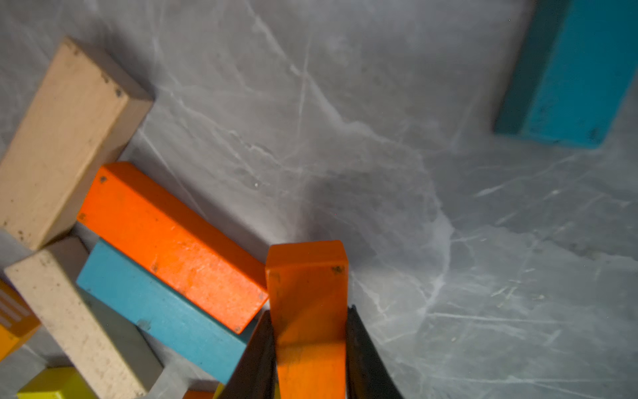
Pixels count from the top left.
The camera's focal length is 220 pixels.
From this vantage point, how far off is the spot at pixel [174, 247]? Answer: The depth is 10.2 cm.
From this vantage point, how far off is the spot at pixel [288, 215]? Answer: The depth is 11.0 cm.
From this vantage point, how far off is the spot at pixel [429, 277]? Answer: The depth is 11.1 cm.
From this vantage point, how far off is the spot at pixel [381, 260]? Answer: The depth is 11.2 cm.
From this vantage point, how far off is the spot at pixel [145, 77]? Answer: The depth is 9.9 cm.
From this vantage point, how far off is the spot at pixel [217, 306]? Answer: The depth is 10.8 cm.
